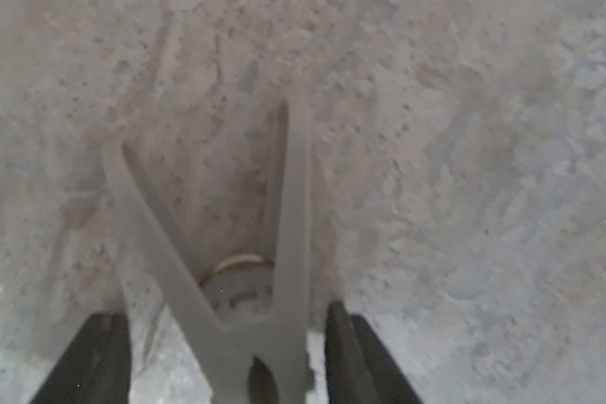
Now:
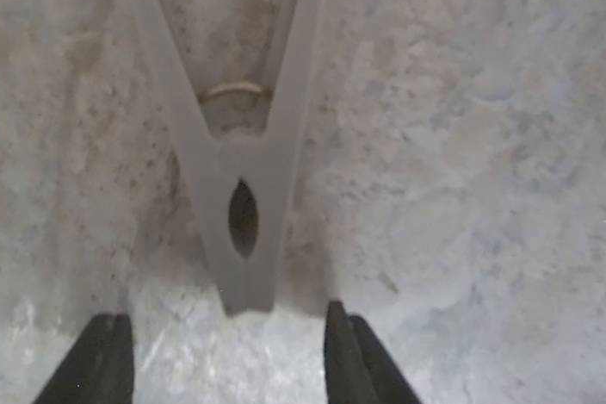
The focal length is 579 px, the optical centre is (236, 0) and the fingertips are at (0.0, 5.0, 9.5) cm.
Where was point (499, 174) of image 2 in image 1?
[459, 367]
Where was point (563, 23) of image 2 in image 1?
[535, 236]
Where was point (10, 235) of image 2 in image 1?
out of view
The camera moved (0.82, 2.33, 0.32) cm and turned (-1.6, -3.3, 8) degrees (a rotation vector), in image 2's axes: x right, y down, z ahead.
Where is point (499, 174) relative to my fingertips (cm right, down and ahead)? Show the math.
In image 1: (459, 367)
Lens distortion: small, but non-square pixels can throw off triangulation
Depth by eye ≈ 9.6 cm
Right of the camera ≈ 4.4 cm
Down from the camera ≈ 2.7 cm
From the fingertips = (right, down, depth) - fingertips = (4.4, 2.7, 9.6) - (0.0, 5.0, 9.5) = (4.4, -2.3, 0.1) cm
Between the fingers? no
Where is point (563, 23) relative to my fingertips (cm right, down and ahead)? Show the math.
In image 1: (535, 236)
Lens distortion: small, but non-square pixels can throw off triangulation
Depth by eye ≈ 9.2 cm
Right of the camera = (x - centre x) * depth / focal length = (563 - 236) * 9.2 / 579 = 5.2 cm
Down from the camera = (y - centre y) * depth / focal length = (23 - 0) * 9.2 / 579 = 0.4 cm
From the fingertips = (right, down, depth) - fingertips = (5.2, 0.4, 9.2) - (0.0, 5.0, 9.5) = (5.2, -4.6, -0.3) cm
Between the fingers? no
